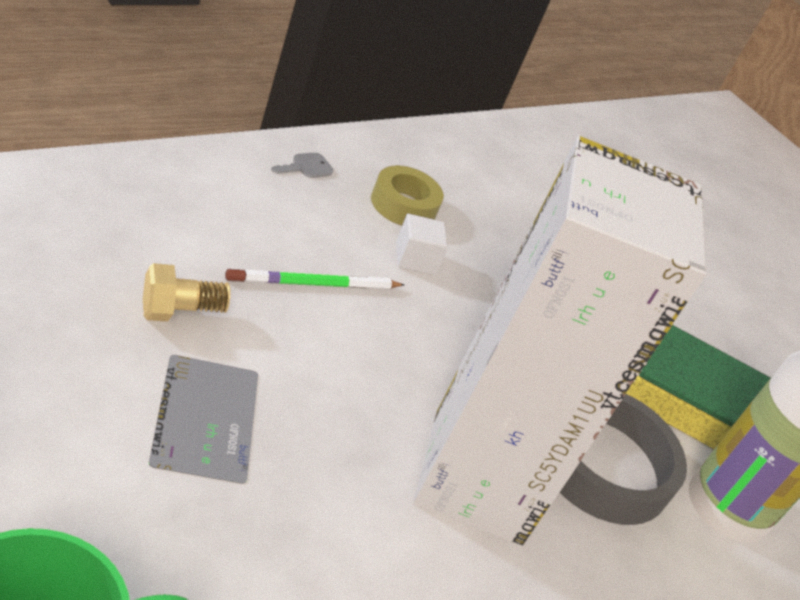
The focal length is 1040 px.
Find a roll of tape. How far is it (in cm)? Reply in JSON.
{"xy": [409, 186], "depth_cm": 82.3}
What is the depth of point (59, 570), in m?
0.422
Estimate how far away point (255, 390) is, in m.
0.624
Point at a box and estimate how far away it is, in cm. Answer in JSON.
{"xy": [563, 338], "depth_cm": 50.6}
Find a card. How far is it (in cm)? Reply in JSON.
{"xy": [205, 420], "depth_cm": 59.5}
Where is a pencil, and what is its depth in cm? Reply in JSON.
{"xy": [310, 279], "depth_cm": 70.6}
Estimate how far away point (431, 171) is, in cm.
86.5
